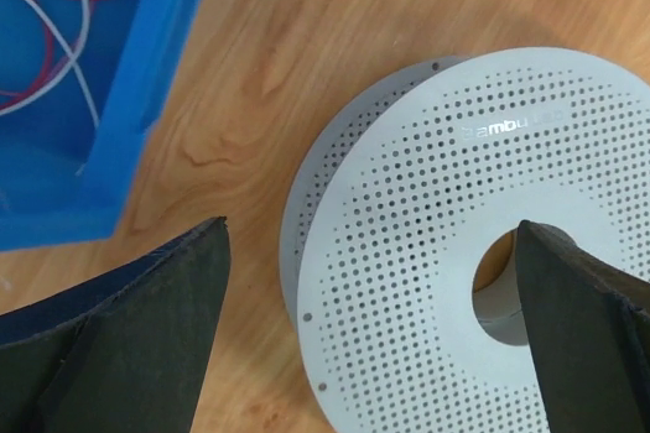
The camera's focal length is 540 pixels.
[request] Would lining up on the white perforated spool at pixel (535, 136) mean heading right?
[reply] yes
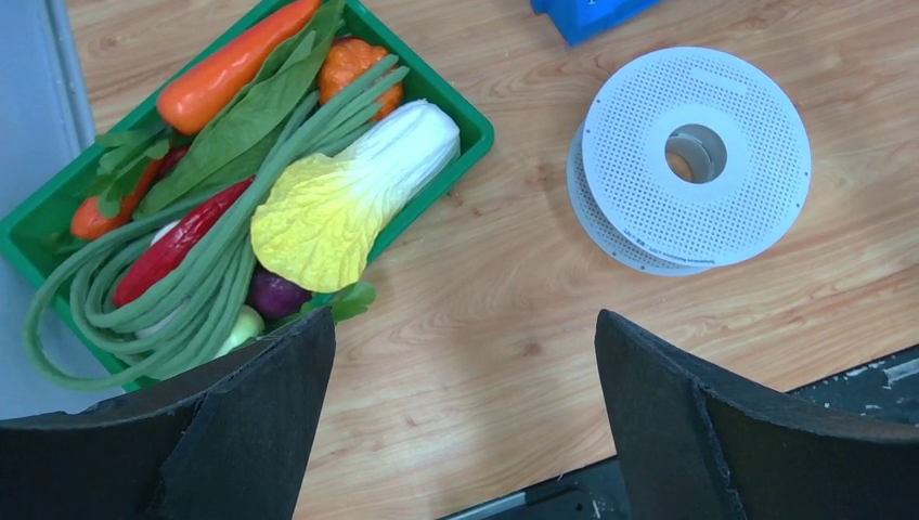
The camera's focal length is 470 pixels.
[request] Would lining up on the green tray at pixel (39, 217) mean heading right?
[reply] no
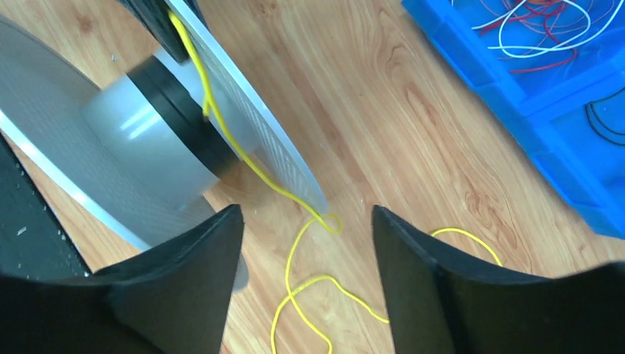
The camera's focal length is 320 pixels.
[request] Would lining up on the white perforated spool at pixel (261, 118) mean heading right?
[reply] no
